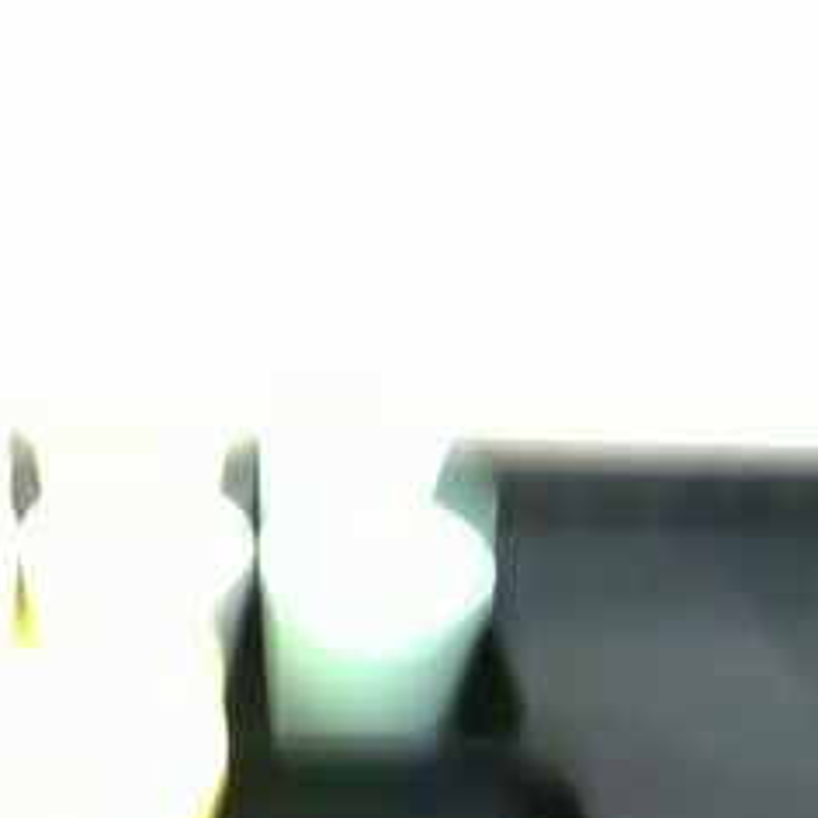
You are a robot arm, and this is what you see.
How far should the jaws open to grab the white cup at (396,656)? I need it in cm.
Approx. 6.8 centimeters.
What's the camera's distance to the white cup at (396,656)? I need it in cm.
Approx. 34.7 centimeters.
